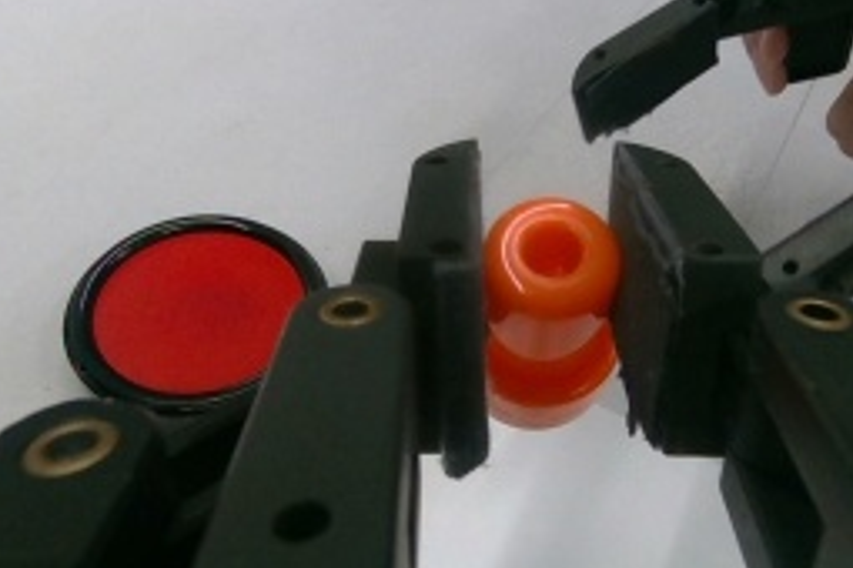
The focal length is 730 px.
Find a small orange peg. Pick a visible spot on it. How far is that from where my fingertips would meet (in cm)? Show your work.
Where the fingertips would meet: at (527, 243), depth ≈ 10.8 cm
Small orange peg: at (550, 245), depth ≈ 10.6 cm
Forward = object depth − fingertip depth = 10.6 − 10.8 = -0.2 cm
Right of the fingertips ≈ 0.3 cm
Down from the fingertips ≈ 0.0 cm
Straight-line distance = √(forward² + right² + down²) = √((-0.2)² + 0.3² + 0.0²) = 0.4 cm
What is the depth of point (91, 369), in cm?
18.0
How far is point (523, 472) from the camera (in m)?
0.198
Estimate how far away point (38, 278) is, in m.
0.209
